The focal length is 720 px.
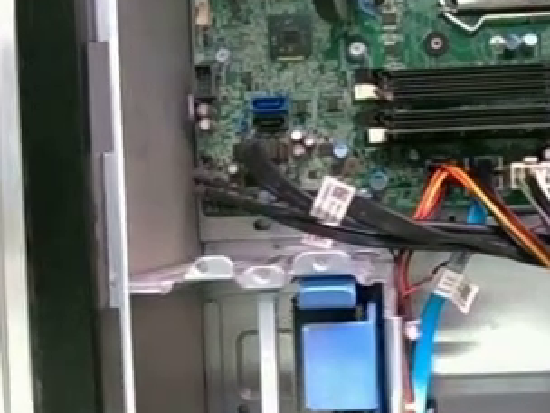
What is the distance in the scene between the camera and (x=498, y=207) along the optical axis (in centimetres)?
29.3

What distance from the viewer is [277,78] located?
359 mm

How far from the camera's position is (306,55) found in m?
0.355

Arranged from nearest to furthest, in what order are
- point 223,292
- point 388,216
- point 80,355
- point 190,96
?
1. point 80,355
2. point 388,216
3. point 190,96
4. point 223,292

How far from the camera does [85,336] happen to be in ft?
0.685

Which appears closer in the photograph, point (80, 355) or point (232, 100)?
point (80, 355)

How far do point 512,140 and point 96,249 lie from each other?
0.210 m

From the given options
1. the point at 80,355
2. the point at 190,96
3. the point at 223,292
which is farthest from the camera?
the point at 223,292

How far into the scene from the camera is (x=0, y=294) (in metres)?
0.405

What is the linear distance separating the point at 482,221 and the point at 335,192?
0.232 ft

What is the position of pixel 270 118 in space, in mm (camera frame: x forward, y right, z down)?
(351, -1, -42)

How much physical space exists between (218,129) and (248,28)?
0.053 m

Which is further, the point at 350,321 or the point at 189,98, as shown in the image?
the point at 189,98

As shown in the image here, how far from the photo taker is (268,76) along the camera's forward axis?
35.9 centimetres

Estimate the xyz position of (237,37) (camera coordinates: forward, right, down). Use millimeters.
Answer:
(362, -17, -84)

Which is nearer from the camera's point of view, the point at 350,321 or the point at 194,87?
the point at 350,321

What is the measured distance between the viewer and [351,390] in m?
0.213

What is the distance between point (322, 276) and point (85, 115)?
3.21 inches

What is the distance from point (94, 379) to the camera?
209 mm

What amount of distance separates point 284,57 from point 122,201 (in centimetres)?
16.9

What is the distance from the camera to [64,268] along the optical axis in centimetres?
21.0

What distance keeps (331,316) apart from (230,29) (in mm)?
193

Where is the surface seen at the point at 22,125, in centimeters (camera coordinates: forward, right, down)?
(21.2, -7.0, -2.2)
